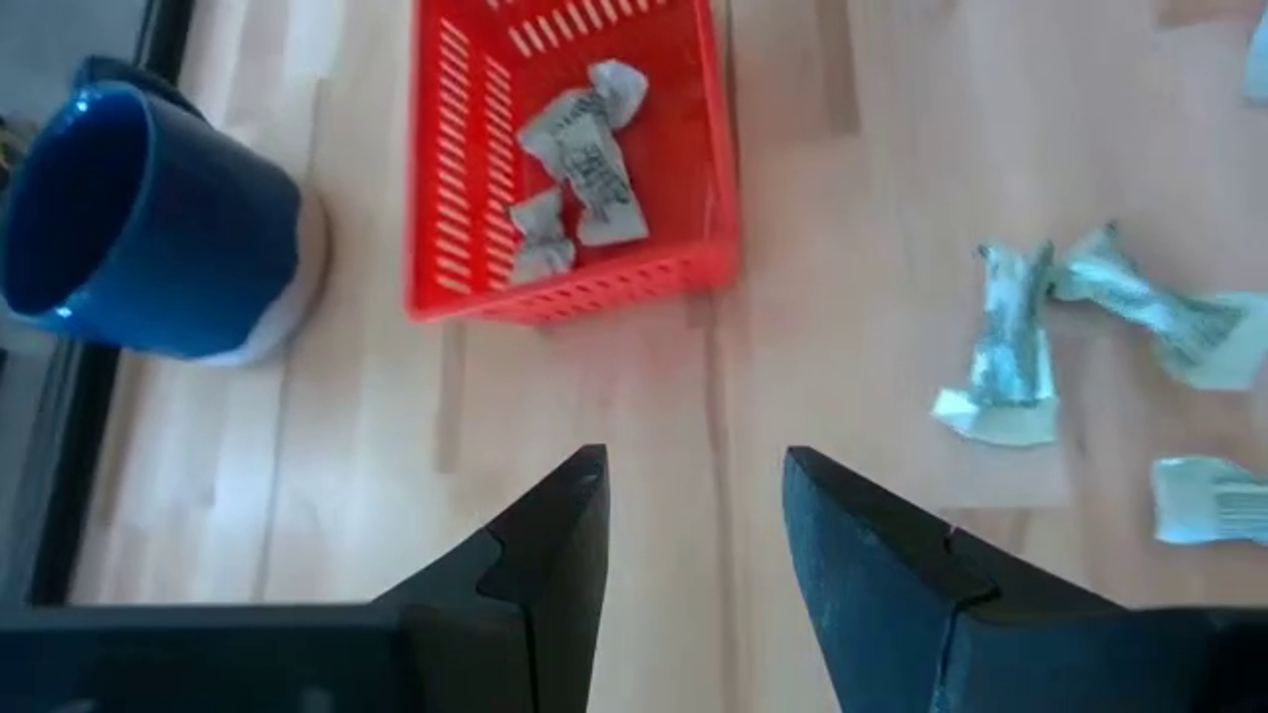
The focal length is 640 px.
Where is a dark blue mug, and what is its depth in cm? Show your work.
Position in the image: (165, 230)
Opposite edges: (98, 339), (227, 137)
Apparent size = √((227 - 98)² + (339 - 137)²) = 240 px
Physical size ≈ 9.8 cm
Depth = focal length · physical size / apparent size = 640 · 9.8 / 240 = 26.1 cm
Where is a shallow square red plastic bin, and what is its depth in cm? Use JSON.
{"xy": [504, 50], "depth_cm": 27.6}
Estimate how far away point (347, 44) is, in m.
0.347
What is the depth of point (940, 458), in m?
0.189
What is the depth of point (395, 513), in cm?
26.1
